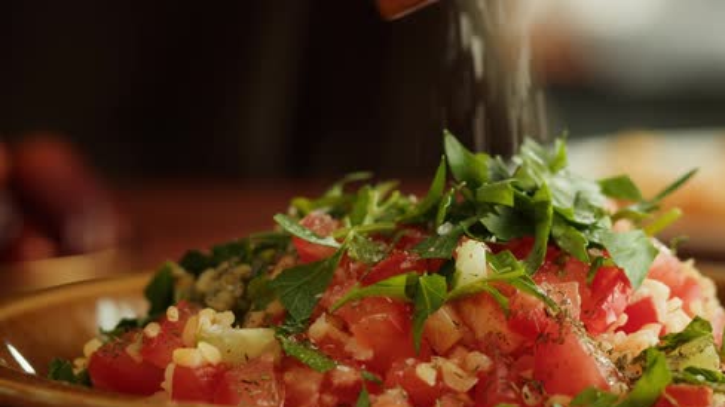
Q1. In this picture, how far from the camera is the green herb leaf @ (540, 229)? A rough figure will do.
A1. ~40 centimeters.

